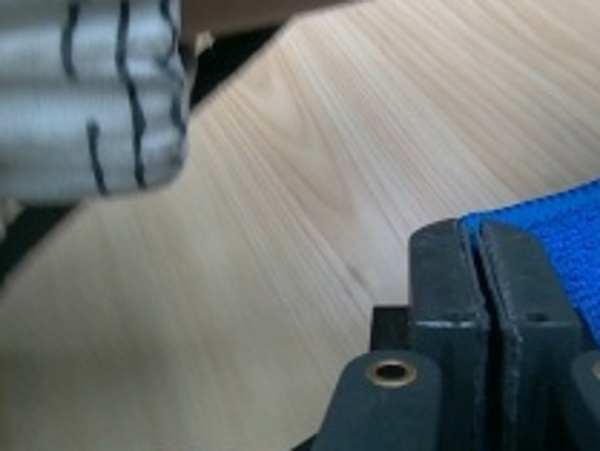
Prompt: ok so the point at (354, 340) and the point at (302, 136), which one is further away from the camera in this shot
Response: the point at (302, 136)

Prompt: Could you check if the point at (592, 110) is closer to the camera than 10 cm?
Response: no

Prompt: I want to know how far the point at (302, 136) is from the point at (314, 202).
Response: 3.6 cm

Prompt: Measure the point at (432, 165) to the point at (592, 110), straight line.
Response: 7.2 cm

